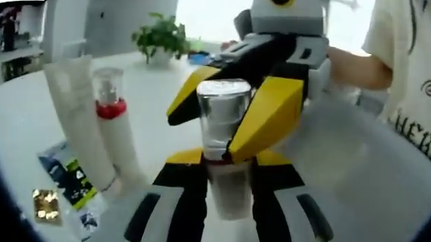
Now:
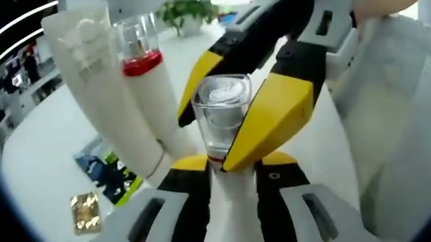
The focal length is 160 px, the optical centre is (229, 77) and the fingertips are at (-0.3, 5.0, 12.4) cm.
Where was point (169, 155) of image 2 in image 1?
[120, 178]
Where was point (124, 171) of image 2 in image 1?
[81, 180]
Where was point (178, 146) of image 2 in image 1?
[129, 172]
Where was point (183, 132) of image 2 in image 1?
[135, 162]
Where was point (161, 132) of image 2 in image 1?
[117, 160]
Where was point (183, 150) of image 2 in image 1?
[132, 177]
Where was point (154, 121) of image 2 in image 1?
[113, 151]
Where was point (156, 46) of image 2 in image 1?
[122, 98]
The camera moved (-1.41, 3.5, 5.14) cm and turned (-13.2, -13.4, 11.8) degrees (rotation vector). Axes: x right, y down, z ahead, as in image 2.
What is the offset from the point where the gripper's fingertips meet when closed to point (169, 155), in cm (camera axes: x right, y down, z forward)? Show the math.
Same point in image 1: (120, 178)
Lens distortion: too large to triangulate
Estimated depth ≈ 15.4 cm
Right of the camera ≈ -6.6 cm
Down from the camera ≈ 8.7 cm
From the fingertips = (right, down, depth) − fingertips = (-6.6, 8.7, 15.4) − (-0.3, 5.0, 12.4) = (-6.3, 3.7, 3.0) cm
Between the fingers? no
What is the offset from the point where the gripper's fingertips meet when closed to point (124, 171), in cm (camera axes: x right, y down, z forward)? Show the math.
Same point in image 1: (81, 180)
Lens distortion: too large to triangulate
Estimated depth ≈ 14.8 cm
Right of the camera ≈ -13.7 cm
Down from the camera ≈ 12.2 cm
From the fingertips = (right, down, depth) − fingertips = (-13.7, 12.2, 14.8) − (-0.3, 5.0, 12.4) = (-13.4, 7.2, 2.4) cm
Between the fingers? no
